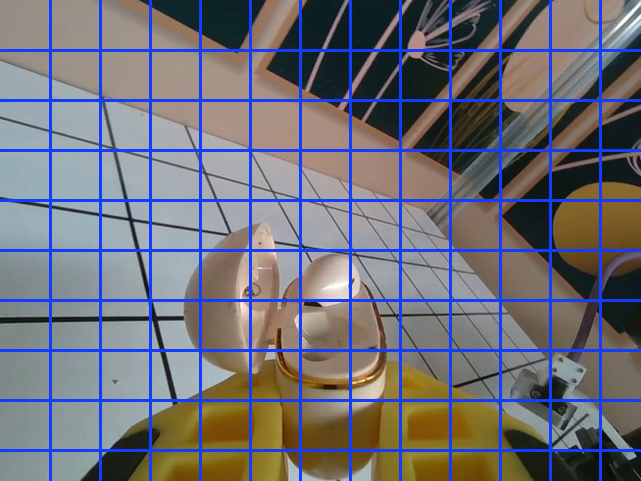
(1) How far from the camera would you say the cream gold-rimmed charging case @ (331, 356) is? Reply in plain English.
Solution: Somewhere near 3.1 inches.
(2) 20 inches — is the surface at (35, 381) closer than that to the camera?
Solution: yes
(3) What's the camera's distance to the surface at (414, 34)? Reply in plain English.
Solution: That's 22.2 inches.
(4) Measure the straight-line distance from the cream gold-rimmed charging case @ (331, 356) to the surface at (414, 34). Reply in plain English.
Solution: Best guess: 23.5 inches.
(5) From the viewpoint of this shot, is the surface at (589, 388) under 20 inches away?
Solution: no
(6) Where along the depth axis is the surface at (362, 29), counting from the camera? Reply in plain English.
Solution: Looks like 20.6 inches.
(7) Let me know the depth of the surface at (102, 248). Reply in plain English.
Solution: Looks like 11.5 inches.
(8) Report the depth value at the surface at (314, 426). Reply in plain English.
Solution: Close to 2.8 inches.
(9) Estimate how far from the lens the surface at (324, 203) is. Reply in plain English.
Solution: The depth is 23.6 inches.
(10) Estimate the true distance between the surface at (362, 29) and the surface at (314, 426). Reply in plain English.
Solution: They're about 21.8 inches apart.
